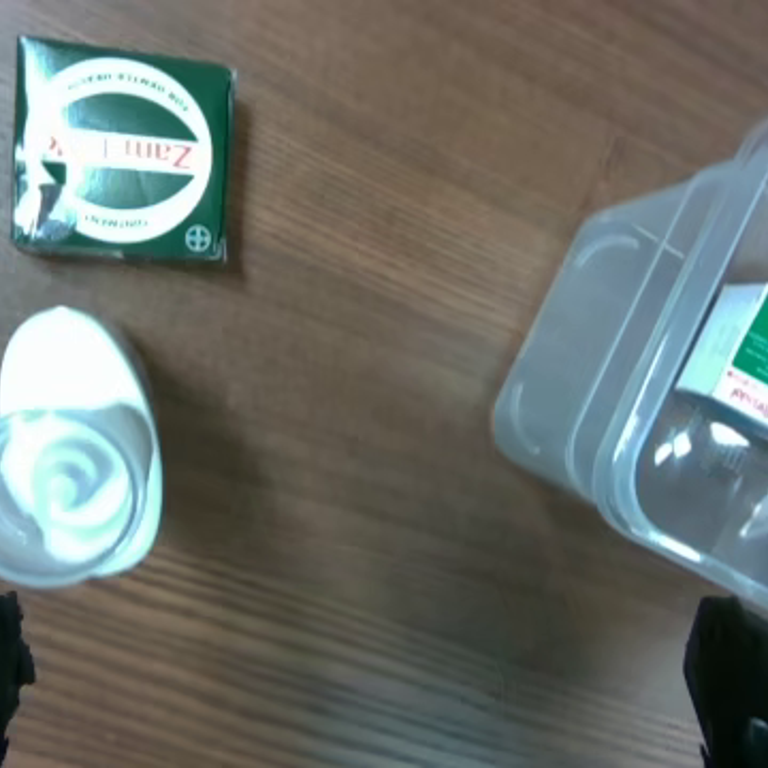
wrist-cam TCP alignment to the green box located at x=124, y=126 ... Left by 0.071 meters, then up by 0.050 meters
the green box distance from viewpoint ... 0.211 meters
